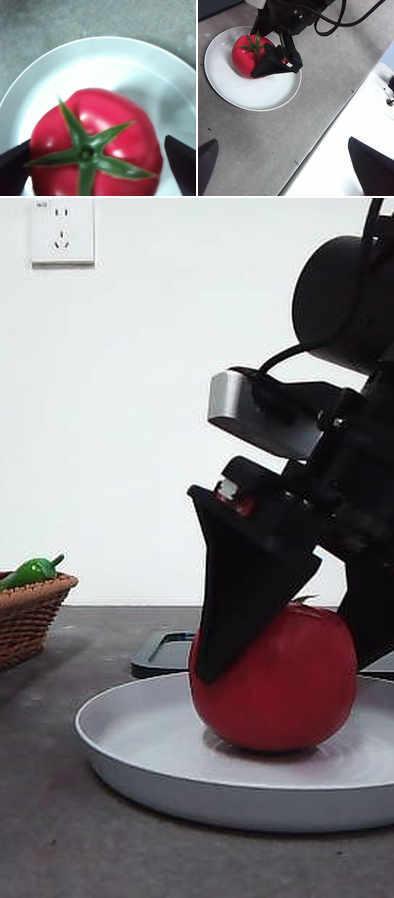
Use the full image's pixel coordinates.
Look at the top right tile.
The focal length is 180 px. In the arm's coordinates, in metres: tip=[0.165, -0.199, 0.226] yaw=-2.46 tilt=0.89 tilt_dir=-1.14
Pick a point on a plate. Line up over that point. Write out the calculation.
Plate: pixel (244, 95)
Where the gripper would land: (249, 175)
Error right in the image: about -0.021 m
Error up in the image: about 0.134 m
Image right, in the arm's axes = (cos(yaw), sin(yaw)) = (cos(-2.46), sin(-2.46)) = (-0.777, -0.630)
Image up, in the arm's axes = (-sin(yaw), cos(yaw)) = (0.630, -0.777)
Move = error right * image right + error up * image up = -0.021 * (-0.777, -0.630) + 0.134 * (0.630, -0.777) = (0.101, -0.091) m
New position = tip + move = (0.165, -0.199) + (0.101, -0.091) = (0.266, -0.290) m
Distance to move = sqrt(0.101^2 + (-0.091)^2) = 0.136 m
Lined up before moving (within 0.02 m)? 0.136 >= 0.02, so no
